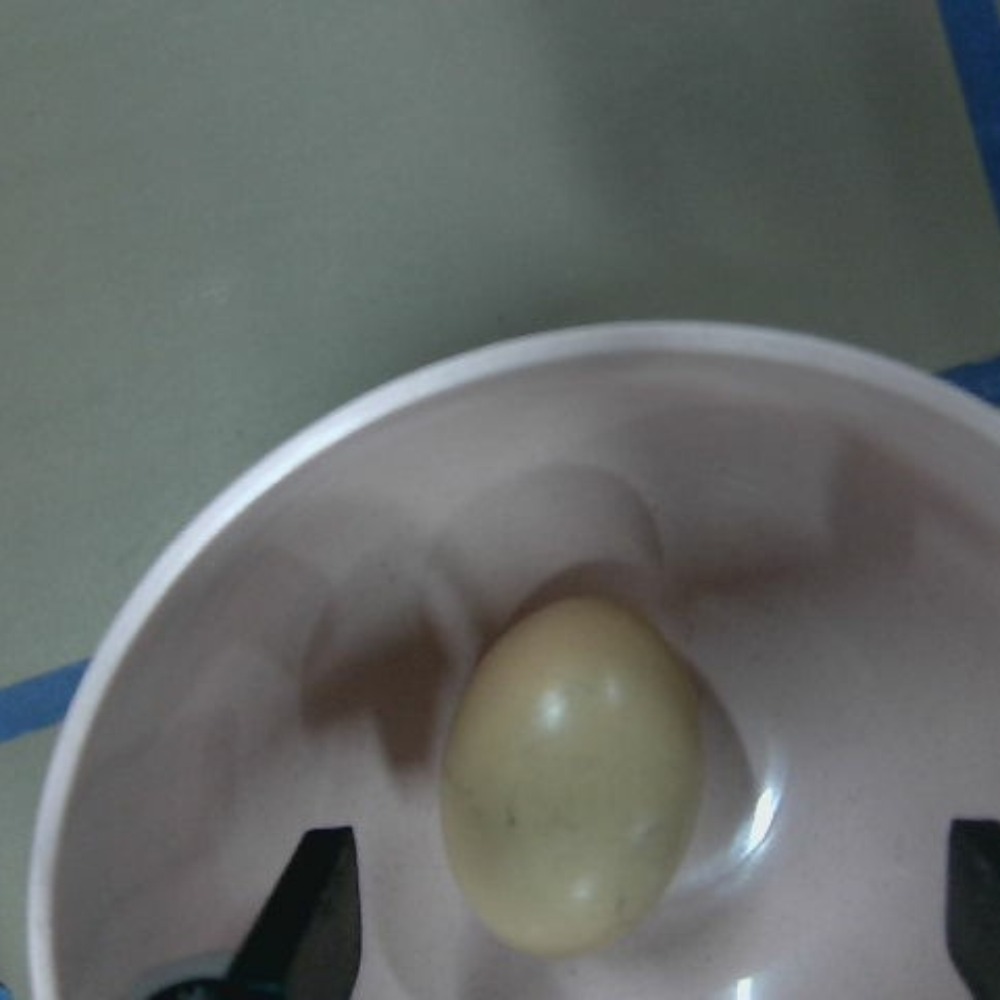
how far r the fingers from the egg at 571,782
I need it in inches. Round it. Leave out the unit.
1

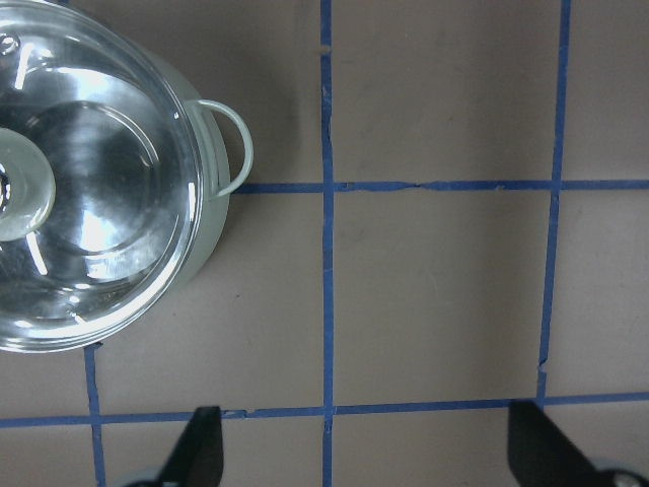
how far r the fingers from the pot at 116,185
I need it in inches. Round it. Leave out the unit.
14

